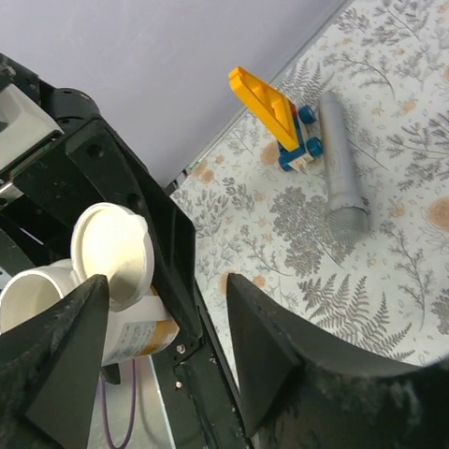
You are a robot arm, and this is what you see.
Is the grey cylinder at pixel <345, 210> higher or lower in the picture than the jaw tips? Higher
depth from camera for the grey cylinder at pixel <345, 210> ~0.476 m
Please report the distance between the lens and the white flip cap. ~0.163 m
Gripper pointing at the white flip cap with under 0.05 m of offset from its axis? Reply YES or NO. YES
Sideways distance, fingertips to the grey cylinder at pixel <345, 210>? Right 0.208 m
